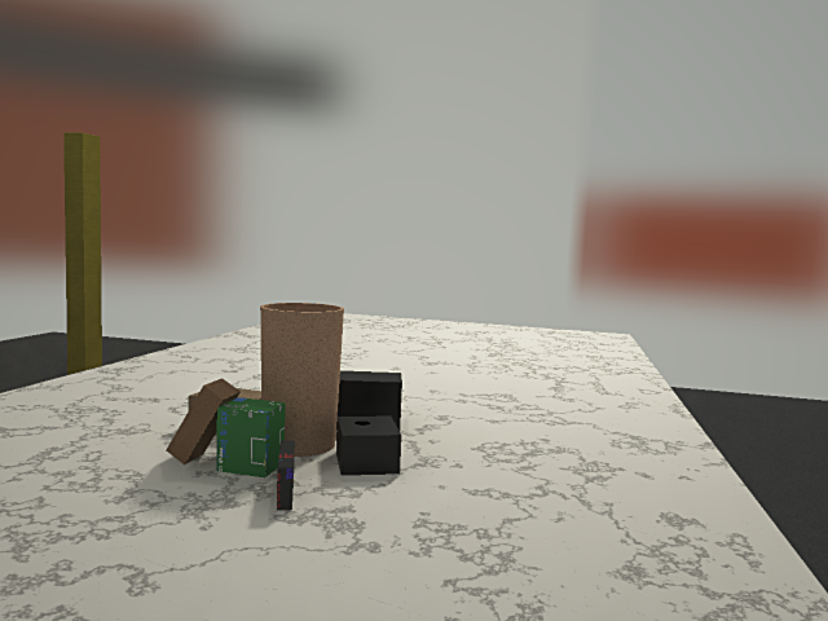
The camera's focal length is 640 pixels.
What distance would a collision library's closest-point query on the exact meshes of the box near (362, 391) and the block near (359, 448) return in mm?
approximately 90 millimetres
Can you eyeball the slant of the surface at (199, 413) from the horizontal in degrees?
approximately 90 degrees
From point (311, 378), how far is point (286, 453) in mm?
approximately 131 millimetres
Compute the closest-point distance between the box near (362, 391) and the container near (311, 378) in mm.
approximately 31 millimetres
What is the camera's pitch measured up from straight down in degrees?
approximately 84 degrees
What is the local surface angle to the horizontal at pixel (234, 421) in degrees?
approximately 90 degrees
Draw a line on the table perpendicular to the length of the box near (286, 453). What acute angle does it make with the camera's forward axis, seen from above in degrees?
approximately 81 degrees
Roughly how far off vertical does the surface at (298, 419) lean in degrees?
approximately 2 degrees
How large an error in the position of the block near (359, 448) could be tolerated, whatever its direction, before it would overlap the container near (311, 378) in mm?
approximately 9 millimetres
